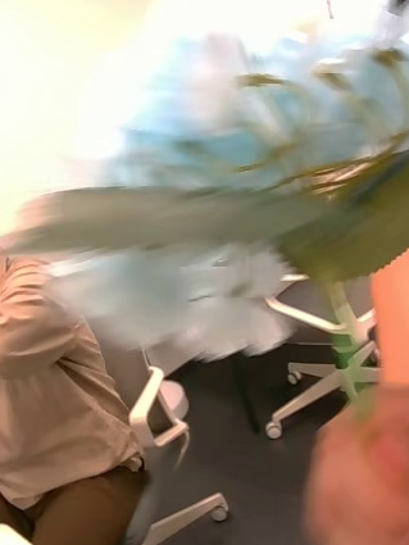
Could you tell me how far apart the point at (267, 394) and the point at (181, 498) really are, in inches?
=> about 26.8 inches
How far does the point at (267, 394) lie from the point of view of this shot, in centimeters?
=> about 240.5 centimeters
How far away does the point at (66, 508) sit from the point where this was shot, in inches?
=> about 45.1 inches
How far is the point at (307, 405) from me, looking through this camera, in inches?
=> about 89.1 inches
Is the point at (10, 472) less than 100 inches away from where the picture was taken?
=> yes
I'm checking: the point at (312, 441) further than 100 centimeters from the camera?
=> yes
